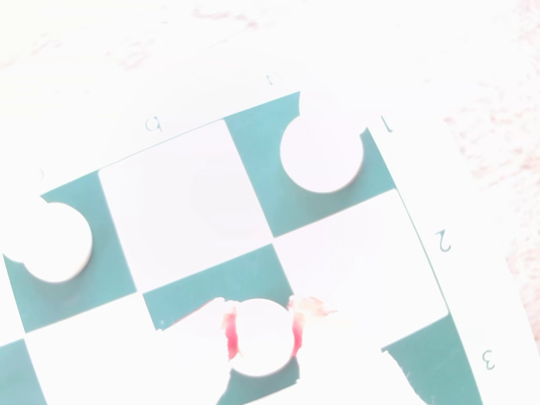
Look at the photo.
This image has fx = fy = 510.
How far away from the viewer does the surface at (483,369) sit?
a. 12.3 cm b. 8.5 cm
a.
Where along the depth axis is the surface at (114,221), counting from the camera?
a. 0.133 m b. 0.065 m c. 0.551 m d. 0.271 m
a.
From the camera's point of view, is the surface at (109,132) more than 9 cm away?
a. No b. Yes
b.
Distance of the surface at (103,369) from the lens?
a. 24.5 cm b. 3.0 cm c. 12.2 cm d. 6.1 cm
c.
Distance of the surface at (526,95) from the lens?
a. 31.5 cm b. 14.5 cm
b.
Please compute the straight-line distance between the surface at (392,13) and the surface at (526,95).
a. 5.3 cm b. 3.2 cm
a.
